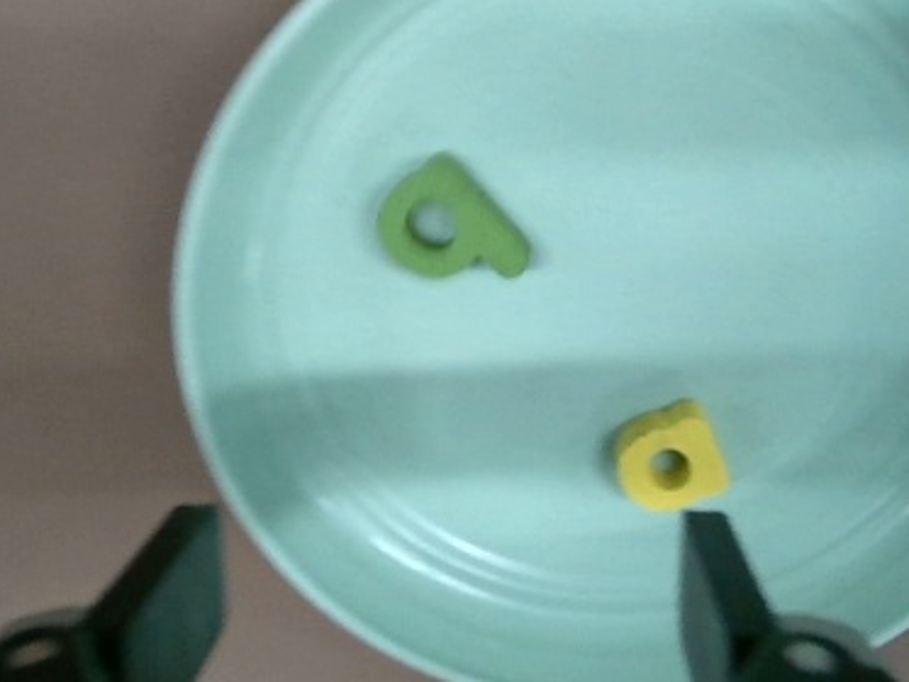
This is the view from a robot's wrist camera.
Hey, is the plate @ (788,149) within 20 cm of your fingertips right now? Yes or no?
yes
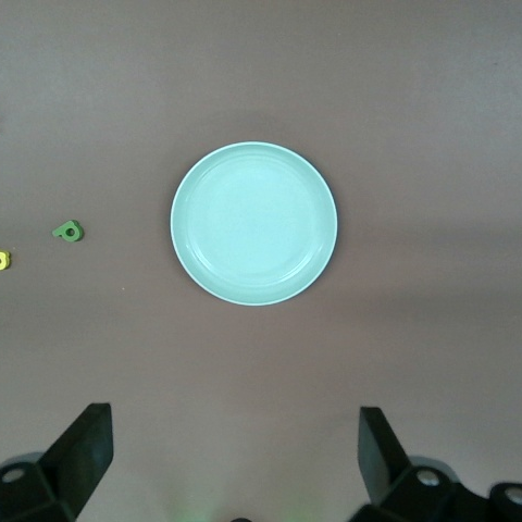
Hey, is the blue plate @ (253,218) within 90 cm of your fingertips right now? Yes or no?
yes
